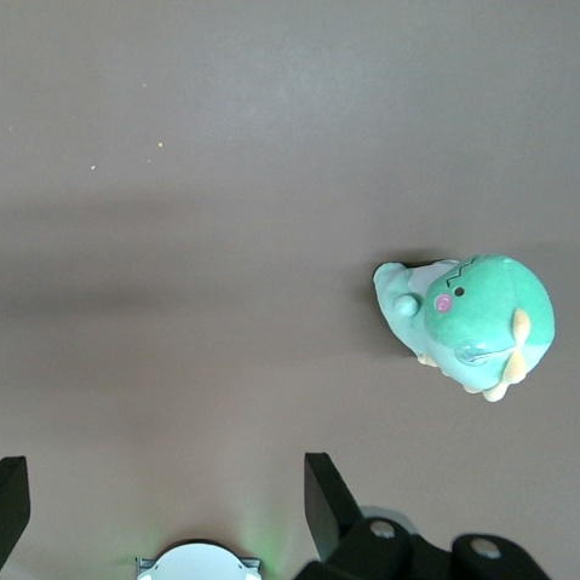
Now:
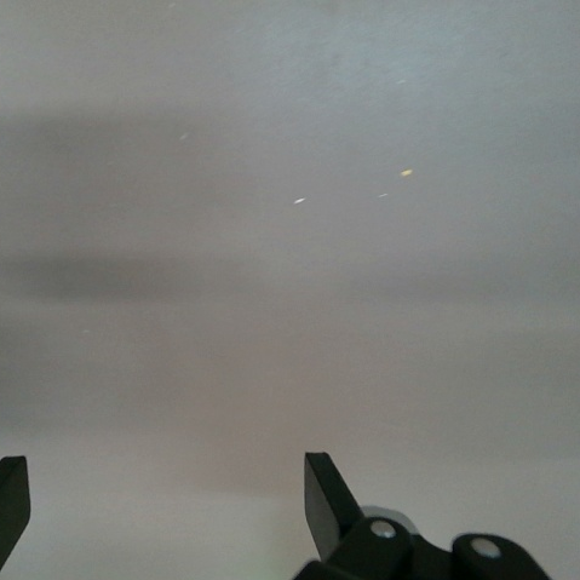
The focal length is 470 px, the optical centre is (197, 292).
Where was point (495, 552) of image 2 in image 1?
on the gripper
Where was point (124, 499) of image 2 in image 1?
[4, 409]
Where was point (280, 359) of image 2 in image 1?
[100, 285]
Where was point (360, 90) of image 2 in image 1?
[119, 91]
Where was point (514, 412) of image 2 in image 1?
[280, 321]
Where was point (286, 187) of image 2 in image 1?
[82, 158]
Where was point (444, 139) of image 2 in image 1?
[181, 121]
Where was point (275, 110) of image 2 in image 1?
[66, 107]
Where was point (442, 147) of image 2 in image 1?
[180, 125]
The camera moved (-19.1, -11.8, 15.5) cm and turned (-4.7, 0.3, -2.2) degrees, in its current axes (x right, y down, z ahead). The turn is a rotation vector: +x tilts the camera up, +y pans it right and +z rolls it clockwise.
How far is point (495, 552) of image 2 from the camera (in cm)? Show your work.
Same point in image 1: it moves with the camera, so can't triangulate
Depth by eye: about 9.2 cm
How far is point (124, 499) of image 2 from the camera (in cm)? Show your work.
Same point in image 1: (4, 409)
Lens distortion: small
Without the rotation = (4, 409) rotated by (4.7, -0.3, 2.2) degrees = (1, 362)
Parallax in y = 362 - 499 = -137 px
Pixels from centre = 362 - 292 = 70 px
Depth = (focal length * move down - pixels from centre * move ahead) / parallax = (470 * (-11.8) - 70 * 15.5) / (-137) = (-5546 - 1085) / (-137) = -6631 / (-137) = 48.4 cm
